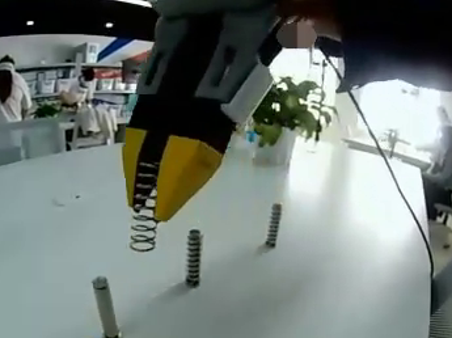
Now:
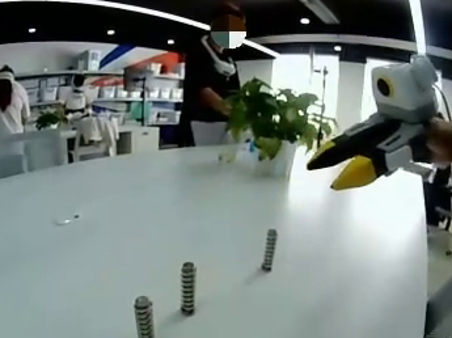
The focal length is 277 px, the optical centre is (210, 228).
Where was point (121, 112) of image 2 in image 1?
[119, 104]
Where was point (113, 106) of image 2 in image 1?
[111, 99]
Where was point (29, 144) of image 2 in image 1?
[27, 135]
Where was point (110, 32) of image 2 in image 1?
[109, 24]
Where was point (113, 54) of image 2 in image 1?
[111, 47]
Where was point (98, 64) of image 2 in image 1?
[97, 57]
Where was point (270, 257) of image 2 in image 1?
[274, 232]
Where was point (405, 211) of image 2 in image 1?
[404, 196]
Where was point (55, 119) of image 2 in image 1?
[53, 111]
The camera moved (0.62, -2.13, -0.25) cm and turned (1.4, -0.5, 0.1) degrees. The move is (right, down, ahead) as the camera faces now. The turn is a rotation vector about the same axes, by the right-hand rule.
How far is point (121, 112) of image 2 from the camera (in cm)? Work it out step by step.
Match in image 1: (119, 104)
Lens distortion: too large to triangulate
Depth ≈ 379.7 cm
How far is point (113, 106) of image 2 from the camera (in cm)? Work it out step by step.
Match in image 1: (111, 99)
Lens distortion: too large to triangulate
Depth ≈ 383.9 cm
